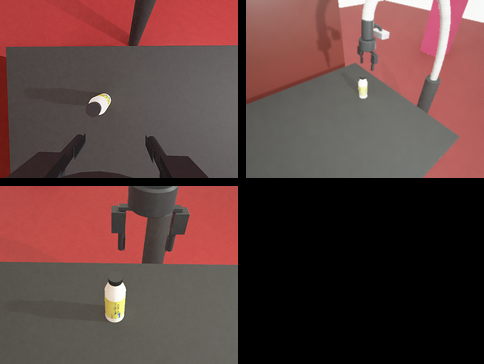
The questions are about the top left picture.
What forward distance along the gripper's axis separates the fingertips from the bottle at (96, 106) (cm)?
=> 8.6cm.
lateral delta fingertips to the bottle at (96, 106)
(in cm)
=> 4.3cm to the left.
